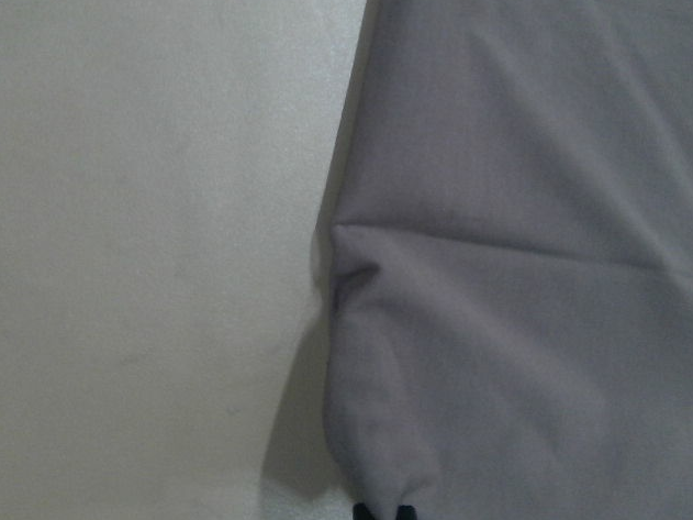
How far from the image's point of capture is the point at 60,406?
0.146 meters

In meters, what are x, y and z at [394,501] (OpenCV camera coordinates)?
(0.014, 0.072, 0.152)

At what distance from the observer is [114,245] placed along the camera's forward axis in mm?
153

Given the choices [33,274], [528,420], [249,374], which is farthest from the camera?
[528,420]

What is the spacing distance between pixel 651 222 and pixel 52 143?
24.6 cm

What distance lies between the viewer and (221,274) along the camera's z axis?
0.165 m

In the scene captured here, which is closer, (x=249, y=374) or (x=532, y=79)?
(x=249, y=374)

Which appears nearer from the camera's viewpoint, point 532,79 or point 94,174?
point 94,174

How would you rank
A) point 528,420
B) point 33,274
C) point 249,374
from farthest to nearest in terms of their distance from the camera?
point 528,420, point 249,374, point 33,274

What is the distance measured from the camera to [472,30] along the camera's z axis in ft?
0.671

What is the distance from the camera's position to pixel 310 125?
7.04 inches

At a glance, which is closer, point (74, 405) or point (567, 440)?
point (74, 405)

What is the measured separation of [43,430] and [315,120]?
127mm

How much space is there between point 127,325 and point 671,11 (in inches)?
11.33

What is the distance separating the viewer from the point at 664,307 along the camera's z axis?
233 mm

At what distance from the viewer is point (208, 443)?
16.0 centimetres

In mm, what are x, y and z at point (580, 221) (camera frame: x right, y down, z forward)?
(99, -16, 215)

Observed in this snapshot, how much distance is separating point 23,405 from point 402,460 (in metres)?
0.113

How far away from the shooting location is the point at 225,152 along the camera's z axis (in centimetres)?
16.7

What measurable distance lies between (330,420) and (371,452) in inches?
0.63

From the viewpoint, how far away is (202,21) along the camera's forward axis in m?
0.166

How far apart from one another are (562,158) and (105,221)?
0.579ft

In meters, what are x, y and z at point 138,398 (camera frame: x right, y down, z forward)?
(-0.062, 0.042, 0.154)
